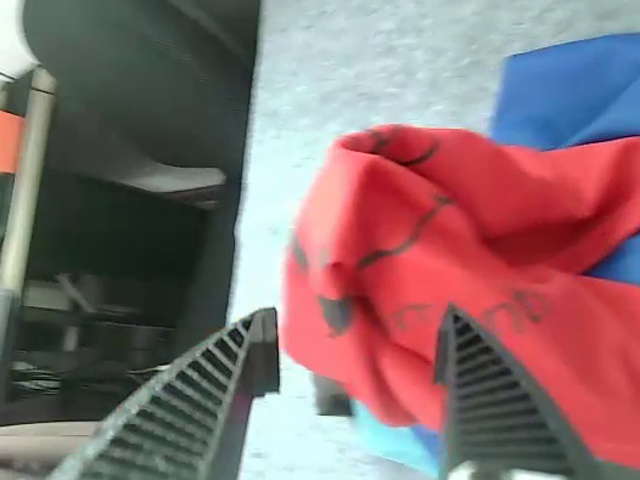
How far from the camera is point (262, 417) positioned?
0.434m

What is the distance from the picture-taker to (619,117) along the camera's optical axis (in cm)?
28.5

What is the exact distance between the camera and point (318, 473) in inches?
15.45

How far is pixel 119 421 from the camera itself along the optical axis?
91 mm

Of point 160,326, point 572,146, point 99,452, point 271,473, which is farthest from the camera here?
point 160,326

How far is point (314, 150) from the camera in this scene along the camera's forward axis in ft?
1.482

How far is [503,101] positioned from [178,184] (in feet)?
3.890

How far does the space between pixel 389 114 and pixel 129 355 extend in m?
1.553

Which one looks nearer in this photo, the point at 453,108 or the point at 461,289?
the point at 461,289

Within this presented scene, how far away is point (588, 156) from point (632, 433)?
5.36 inches

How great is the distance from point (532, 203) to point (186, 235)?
4.242 feet

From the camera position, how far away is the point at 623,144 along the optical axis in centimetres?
26.2

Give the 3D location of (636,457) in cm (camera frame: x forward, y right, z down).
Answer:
(18.4, 10.4, 7.2)

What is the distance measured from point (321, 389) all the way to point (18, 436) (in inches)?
17.63

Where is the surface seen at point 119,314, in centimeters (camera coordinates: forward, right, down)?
(183.7, -67.1, 24.9)

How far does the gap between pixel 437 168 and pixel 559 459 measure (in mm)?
145

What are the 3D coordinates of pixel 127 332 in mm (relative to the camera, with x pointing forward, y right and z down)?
(1728, -608, 291)

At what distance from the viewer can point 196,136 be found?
92.7 centimetres

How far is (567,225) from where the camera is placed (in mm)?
266

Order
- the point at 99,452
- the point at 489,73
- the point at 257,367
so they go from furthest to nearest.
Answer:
the point at 489,73 > the point at 257,367 > the point at 99,452

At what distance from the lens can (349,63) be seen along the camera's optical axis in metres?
0.444

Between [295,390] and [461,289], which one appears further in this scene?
[295,390]

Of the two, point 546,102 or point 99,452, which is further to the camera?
point 546,102
